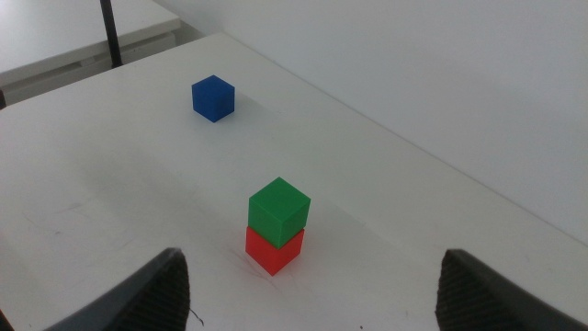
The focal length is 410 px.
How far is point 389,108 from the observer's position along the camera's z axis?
2.390 feet

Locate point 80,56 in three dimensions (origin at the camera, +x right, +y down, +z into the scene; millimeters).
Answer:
(-410, -209, 801)

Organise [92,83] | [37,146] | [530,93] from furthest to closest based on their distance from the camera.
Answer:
[92,83] → [37,146] → [530,93]

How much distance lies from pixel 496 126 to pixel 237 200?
394 mm

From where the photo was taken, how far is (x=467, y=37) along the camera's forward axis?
1.912ft

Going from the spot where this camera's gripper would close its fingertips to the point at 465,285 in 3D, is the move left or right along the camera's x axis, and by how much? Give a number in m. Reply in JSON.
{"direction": "right", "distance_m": 0.036}

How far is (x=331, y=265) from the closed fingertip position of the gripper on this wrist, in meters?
0.43

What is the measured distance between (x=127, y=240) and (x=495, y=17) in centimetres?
55.6

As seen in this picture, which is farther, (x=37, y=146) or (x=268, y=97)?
(x=268, y=97)

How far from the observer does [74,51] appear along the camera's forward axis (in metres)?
0.79

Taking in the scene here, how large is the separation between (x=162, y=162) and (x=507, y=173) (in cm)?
52.8

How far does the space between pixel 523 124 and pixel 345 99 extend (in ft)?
1.01

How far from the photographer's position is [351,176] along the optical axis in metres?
0.66

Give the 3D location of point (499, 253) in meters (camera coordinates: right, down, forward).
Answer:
(0.289, 0.124, 0.589)

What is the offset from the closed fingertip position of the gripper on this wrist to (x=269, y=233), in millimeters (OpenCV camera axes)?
(-35, 46, 354)

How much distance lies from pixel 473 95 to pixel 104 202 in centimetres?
54.5

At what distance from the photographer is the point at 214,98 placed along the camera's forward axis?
26.16 inches

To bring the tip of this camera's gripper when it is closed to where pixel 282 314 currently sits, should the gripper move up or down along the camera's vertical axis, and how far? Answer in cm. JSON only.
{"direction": "down", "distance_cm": 14.2}

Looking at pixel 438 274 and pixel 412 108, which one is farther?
pixel 412 108

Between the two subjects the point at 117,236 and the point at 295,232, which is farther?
the point at 117,236

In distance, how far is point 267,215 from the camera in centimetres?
45.5

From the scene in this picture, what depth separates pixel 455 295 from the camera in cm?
10.8

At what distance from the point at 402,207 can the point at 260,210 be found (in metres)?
0.26

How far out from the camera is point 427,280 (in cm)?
54.4

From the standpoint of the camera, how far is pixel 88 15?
88.0cm

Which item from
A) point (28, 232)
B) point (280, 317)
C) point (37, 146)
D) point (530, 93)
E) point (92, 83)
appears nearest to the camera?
point (280, 317)

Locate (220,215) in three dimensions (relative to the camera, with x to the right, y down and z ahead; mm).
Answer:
(-103, 69, 574)
